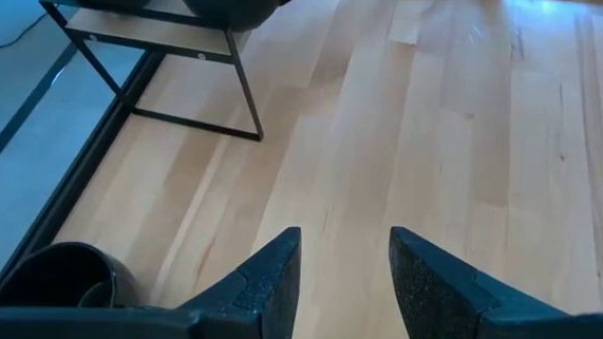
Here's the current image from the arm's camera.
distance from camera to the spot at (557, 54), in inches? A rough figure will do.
20 in.

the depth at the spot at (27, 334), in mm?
36 mm.

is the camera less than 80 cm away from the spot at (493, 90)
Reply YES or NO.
YES.

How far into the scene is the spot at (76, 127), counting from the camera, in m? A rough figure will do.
1.67 m.

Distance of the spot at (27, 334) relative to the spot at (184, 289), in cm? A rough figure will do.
38 cm.

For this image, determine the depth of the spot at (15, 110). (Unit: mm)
1720 mm.

